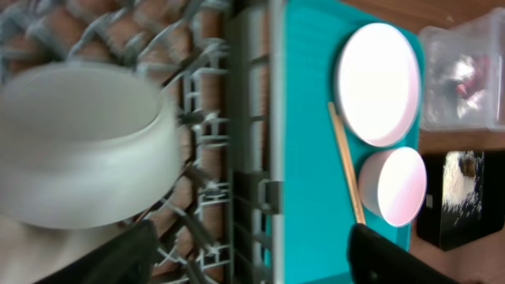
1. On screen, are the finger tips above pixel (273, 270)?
yep
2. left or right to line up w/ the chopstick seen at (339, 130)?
right
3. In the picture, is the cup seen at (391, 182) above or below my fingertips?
above
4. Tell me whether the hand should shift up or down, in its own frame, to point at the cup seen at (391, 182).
down
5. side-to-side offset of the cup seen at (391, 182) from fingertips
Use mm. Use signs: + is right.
227
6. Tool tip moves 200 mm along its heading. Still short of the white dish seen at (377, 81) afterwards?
yep
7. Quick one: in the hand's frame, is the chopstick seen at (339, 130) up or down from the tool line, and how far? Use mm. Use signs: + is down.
77
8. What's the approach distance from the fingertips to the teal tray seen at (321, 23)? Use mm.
321
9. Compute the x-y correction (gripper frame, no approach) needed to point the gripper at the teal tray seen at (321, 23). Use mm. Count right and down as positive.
(95, -65)
